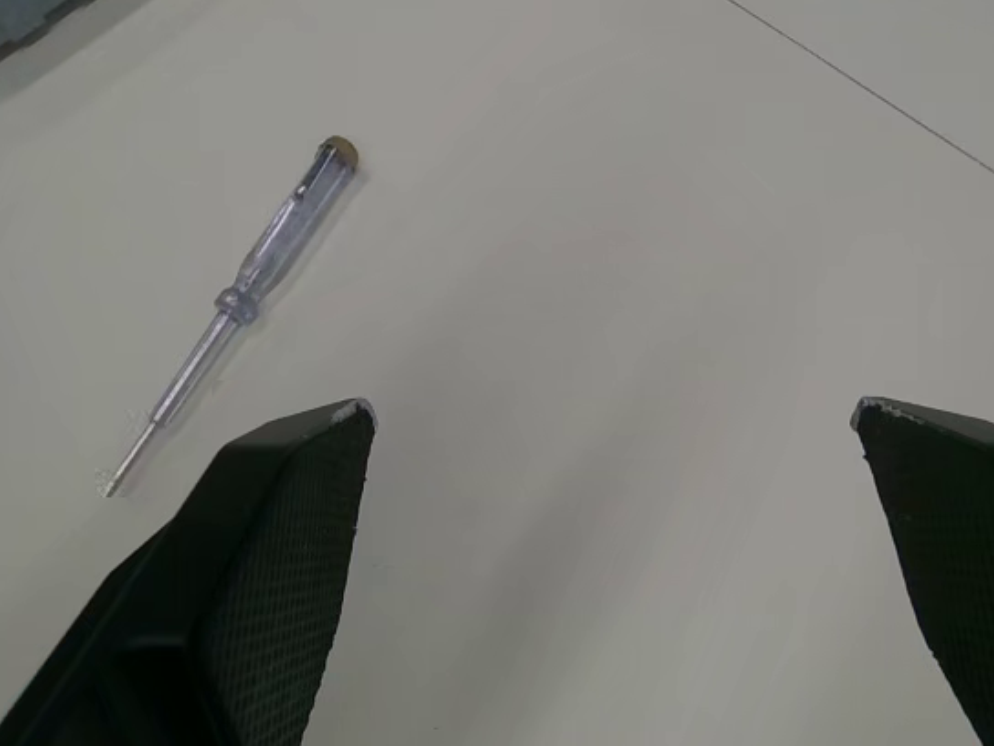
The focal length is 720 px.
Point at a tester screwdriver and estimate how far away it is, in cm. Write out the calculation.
Position in the image: (232, 308)
Opposite edges: (112, 494), (350, 143)
Span in pixels = √((350 - 112)² + (494 - 143)²) = 424 px
True span ≈ 12.9 cm
Depth = focal length · true span / span in pixels = 720 · 12.9 / 424 = 21.9 cm
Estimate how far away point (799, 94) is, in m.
0.29
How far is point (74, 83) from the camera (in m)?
0.24
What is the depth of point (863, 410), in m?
0.10
